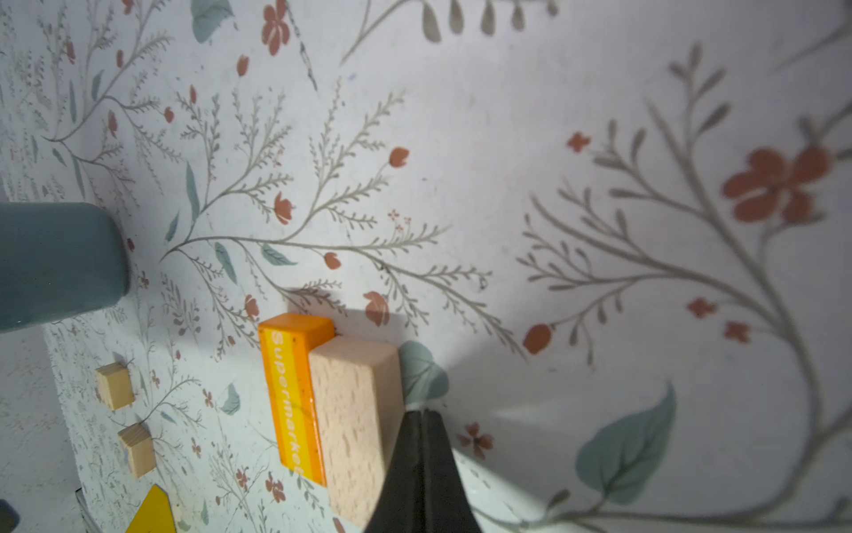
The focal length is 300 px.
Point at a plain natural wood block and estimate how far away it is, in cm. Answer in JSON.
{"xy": [113, 376], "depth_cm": 25.2}
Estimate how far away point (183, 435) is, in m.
0.218
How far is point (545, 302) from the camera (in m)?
0.075
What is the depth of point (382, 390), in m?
0.092
